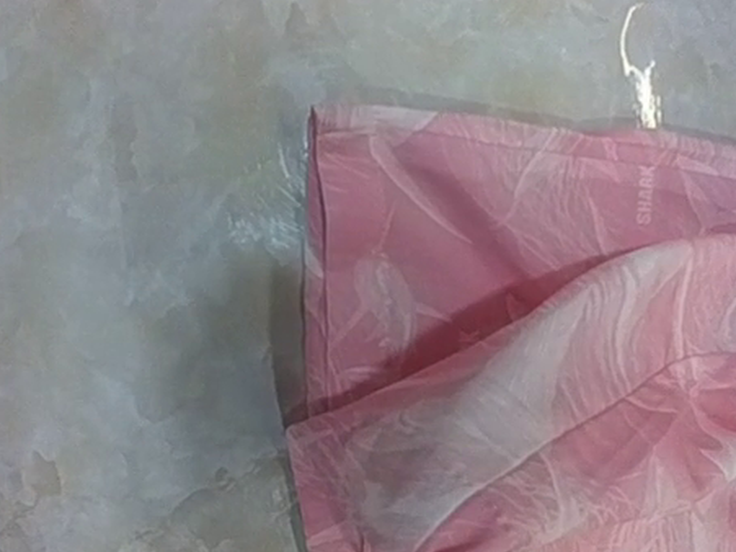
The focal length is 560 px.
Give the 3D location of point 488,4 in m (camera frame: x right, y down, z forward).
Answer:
(0.047, -0.111, 0.203)

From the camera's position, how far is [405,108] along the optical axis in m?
0.191

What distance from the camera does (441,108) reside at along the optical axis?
0.204m

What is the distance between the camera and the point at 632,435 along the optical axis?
0.677 feet

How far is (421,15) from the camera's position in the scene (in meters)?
0.200

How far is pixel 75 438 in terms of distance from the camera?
0.641ft

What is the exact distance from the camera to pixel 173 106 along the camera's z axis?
0.192 m

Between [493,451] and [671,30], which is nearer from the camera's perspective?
[493,451]

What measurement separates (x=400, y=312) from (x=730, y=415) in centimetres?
16.9

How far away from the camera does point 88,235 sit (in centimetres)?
19.1

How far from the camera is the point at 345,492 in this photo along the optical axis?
0.657 ft

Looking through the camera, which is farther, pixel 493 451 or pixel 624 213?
pixel 624 213

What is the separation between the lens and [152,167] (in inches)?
7.58

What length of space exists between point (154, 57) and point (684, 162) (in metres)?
0.222

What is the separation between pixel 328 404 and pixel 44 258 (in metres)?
0.124

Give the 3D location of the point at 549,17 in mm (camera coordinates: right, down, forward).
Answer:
(73, -109, 207)

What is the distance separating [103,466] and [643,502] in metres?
0.227

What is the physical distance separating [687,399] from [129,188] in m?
0.248

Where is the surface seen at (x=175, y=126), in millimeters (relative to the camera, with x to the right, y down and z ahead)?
(-71, -55, 192)

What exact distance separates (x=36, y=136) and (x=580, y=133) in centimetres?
21.4
